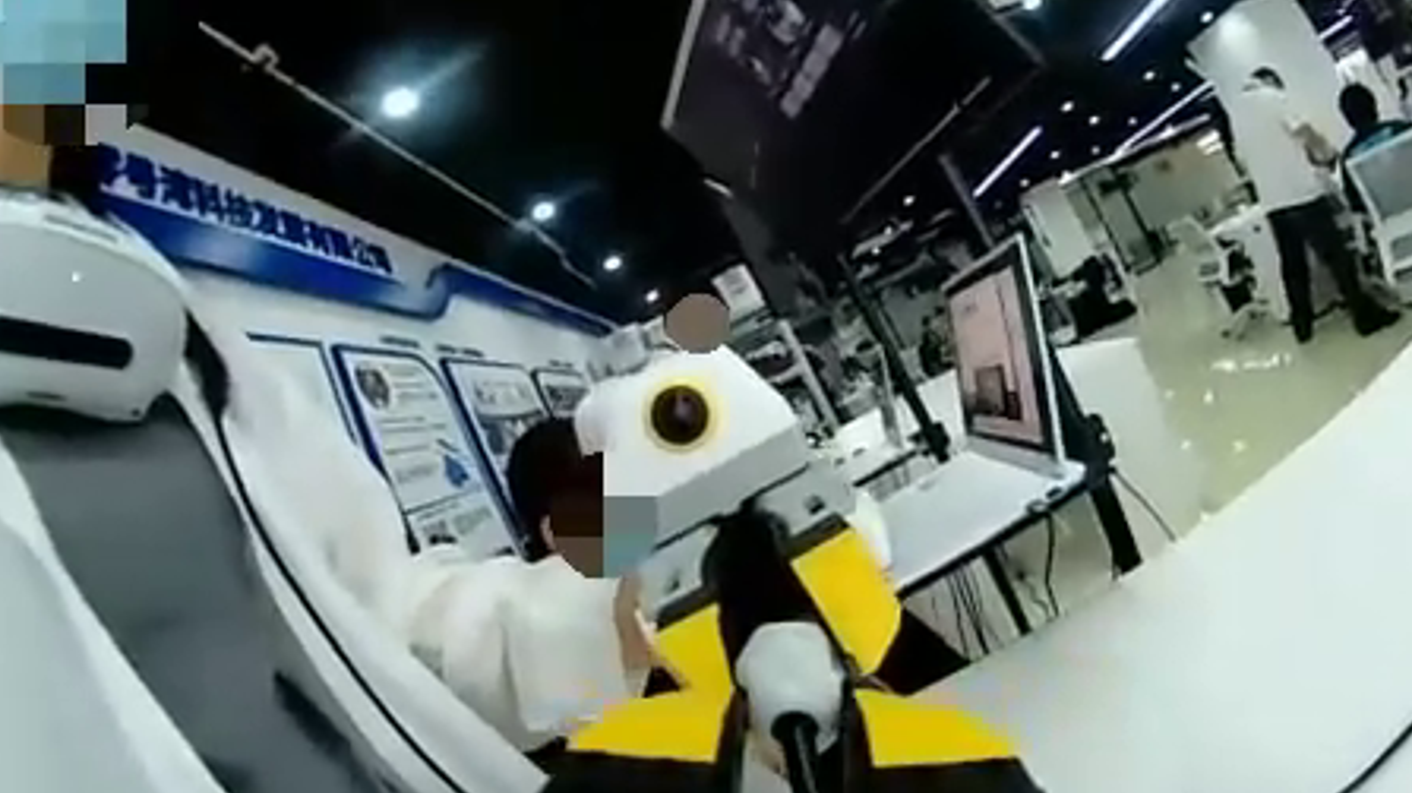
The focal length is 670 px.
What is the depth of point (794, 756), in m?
0.107
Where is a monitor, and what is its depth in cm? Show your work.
Pixel: (990, 298)
Endpoints: (986, 254), (1014, 448)
Apparent span = √((1014 − 986)² + (448 − 254)²) = 196 px
Real span ≈ 22.8 cm
Depth = focal length × real span ÷ apparent span = 670 × 22.8 ÷ 196 = 77.9 cm
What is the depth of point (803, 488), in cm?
23.5
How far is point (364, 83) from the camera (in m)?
2.010
